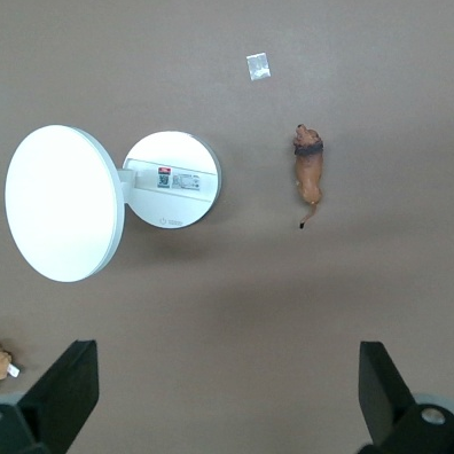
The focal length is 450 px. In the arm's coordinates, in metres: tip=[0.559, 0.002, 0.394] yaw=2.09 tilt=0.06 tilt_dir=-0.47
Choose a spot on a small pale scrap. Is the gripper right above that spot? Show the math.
Small pale scrap: pixel (258, 61)
Spot straight below the gripper: (265, 193)
Offset right in the picture ≈ -0.005 m
Offset up in the picture ≈ 0.167 m
Picture right, in the arm's axes = (cos(yaw), sin(yaw)) = (cos(2.09), sin(2.09)) = (-0.496, 0.868)
Picture up, in the arm's axes = (-sin(yaw), cos(yaw)) = (-0.868, -0.496)
Move = offset right × picture right + offset up × picture up = -0.005 × (-0.496, 0.868) + 0.167 × (-0.868, -0.496) = (-0.142, -0.087) m
Goal = tip + move = (0.559, 0.002) + (-0.142, -0.087) = (0.417, -0.085) m
Length of the move = √((-0.142)² + (-0.087)²) = 0.167 m
Lined up (within 0.02 m)? 0.167 ≥ 0.02, so no
